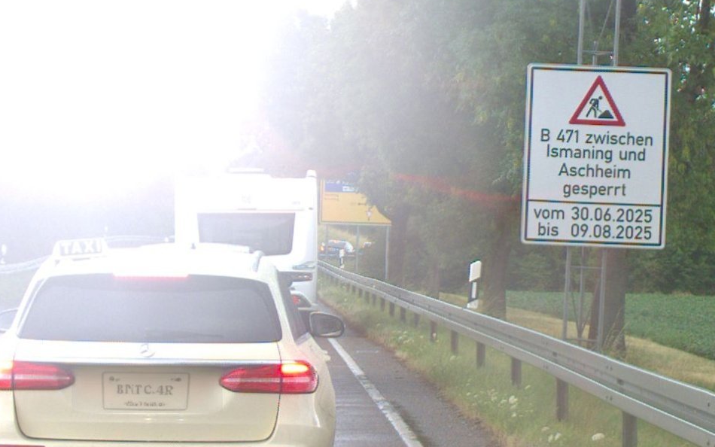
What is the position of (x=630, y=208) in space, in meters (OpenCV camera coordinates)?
(3.80, -0.22, 36.00)

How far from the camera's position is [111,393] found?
1199 cm

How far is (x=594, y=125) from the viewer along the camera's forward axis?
3602 centimetres

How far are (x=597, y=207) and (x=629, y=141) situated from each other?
3.35 feet

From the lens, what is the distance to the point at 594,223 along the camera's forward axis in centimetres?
3600

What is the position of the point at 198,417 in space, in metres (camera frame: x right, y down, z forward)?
(-0.75, 0.91, 12.13)

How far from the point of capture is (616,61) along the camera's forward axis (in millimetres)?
37702

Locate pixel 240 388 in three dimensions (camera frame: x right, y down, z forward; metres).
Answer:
(-0.55, 0.77, 12.10)

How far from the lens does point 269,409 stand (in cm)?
1213

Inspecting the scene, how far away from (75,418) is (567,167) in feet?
79.8

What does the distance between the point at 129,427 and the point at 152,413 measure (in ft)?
0.44

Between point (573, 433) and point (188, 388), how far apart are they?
295 inches

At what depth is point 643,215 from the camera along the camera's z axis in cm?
3600

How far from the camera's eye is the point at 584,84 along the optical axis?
36007mm

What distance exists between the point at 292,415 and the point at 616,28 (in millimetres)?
26665

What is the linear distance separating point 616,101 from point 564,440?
17866 mm

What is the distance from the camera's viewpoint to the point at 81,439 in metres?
12.1

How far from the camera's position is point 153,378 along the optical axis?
39.8ft
